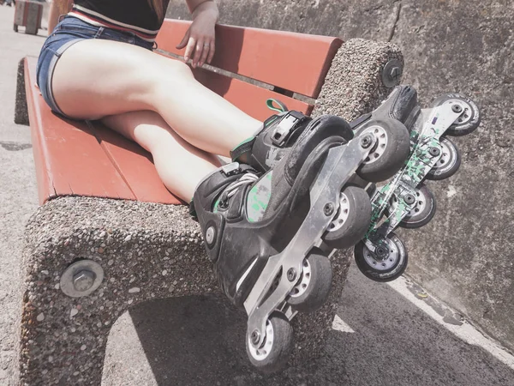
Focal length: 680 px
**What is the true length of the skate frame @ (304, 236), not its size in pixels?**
27.5 cm

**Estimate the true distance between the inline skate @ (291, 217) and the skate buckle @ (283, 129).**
13.1 cm

